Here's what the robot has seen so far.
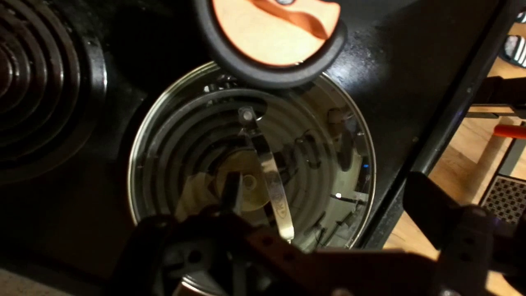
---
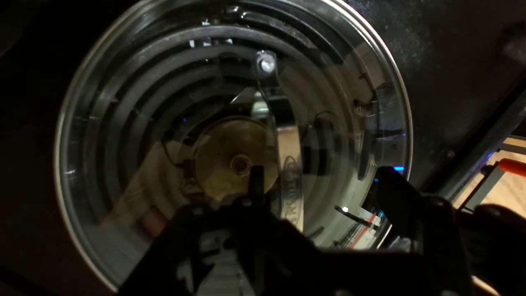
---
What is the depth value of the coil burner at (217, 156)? Roughly 202 millimeters.
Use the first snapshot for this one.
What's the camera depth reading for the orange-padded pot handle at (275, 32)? Roughly 142 millimeters.
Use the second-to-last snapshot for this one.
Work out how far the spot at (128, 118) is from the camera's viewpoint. Roughly 272 millimeters.
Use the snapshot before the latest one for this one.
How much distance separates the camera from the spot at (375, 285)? Roughly 82 millimeters.
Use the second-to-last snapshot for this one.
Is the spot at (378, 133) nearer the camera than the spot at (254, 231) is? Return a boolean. False
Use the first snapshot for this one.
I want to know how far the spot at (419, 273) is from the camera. Roughly 86 millimeters.
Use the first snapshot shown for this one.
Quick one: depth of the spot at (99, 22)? Roughly 258 millimeters.
